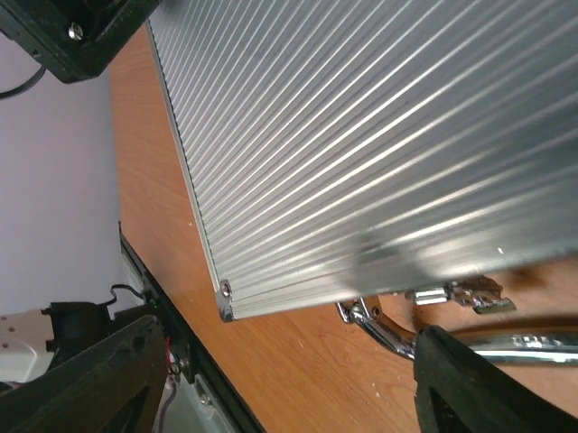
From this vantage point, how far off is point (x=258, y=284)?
Seen from the camera, point (x=258, y=284) lies at a depth of 13.8 centimeters.
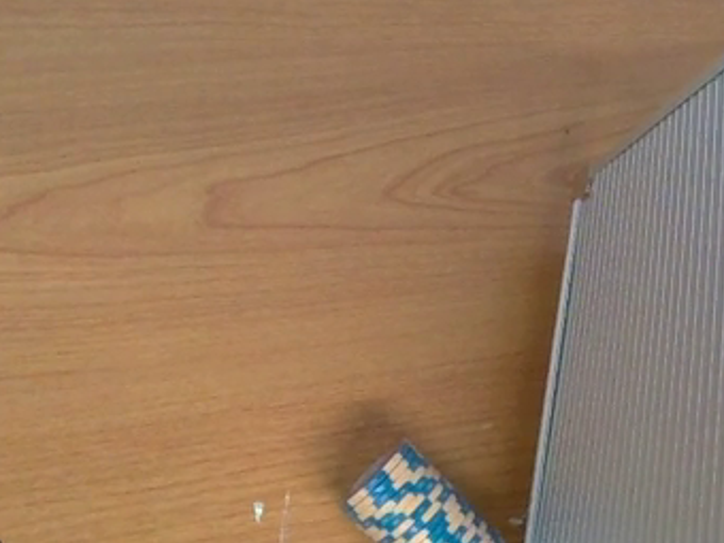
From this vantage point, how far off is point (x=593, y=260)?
Seen from the camera, point (x=593, y=260) lies at a depth of 37.4 centimeters.
